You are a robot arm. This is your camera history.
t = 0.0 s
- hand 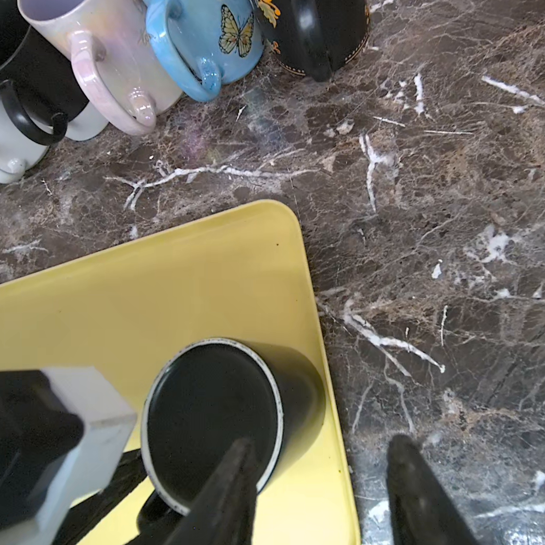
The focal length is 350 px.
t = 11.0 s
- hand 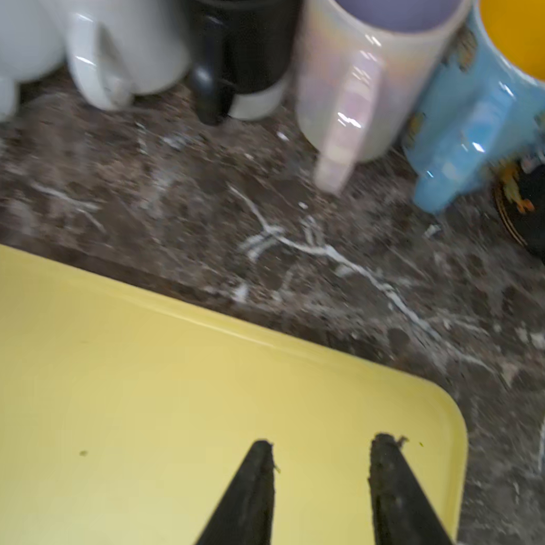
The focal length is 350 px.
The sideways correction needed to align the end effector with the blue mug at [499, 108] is 9.4 centimetres to the right.
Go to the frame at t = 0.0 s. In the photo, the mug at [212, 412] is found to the left of the gripper.
